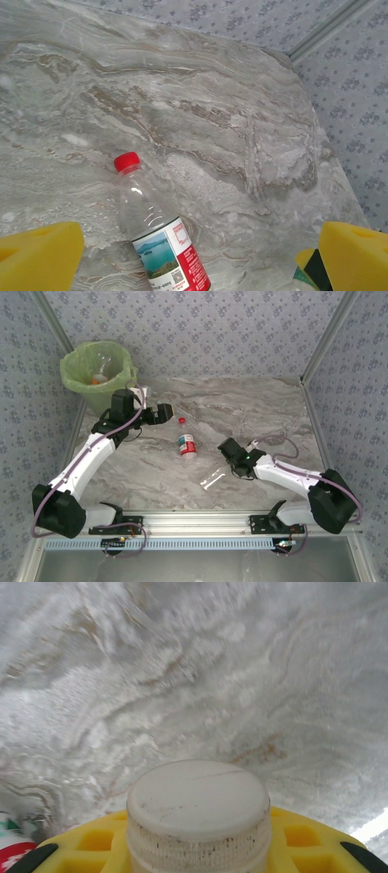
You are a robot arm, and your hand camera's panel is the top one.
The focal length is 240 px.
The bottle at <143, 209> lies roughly 0.22 metres from the fingertips.
